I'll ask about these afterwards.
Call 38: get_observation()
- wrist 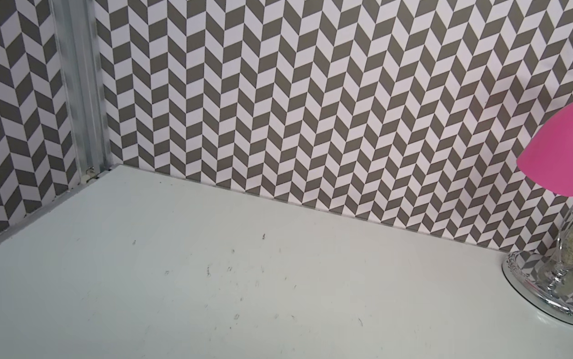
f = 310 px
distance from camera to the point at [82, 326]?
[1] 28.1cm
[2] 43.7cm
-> [1]
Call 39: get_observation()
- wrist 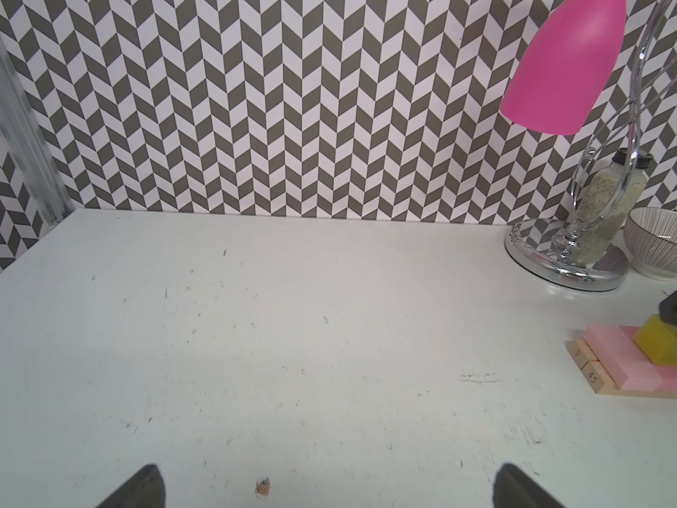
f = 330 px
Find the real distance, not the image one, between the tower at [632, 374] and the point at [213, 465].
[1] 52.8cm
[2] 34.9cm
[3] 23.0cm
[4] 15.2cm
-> [2]
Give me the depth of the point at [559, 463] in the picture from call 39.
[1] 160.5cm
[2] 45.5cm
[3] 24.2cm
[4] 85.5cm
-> [3]
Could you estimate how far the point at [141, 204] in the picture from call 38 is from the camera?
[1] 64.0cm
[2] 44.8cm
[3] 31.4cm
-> [2]
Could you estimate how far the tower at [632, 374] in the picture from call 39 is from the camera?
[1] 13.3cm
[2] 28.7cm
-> [2]
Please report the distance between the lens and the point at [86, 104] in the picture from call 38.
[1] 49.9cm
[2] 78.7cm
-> [1]
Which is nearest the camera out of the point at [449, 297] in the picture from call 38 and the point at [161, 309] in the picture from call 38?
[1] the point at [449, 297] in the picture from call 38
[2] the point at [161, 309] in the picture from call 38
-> [2]
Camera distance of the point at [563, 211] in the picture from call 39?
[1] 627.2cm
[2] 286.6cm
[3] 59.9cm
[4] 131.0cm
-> [3]
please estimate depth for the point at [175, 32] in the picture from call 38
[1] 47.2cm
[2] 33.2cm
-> [1]
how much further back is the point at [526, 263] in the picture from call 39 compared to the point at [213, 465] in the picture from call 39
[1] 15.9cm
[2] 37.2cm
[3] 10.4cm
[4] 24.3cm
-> [4]
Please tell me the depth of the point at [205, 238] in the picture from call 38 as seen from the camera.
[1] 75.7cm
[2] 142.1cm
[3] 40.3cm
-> [3]
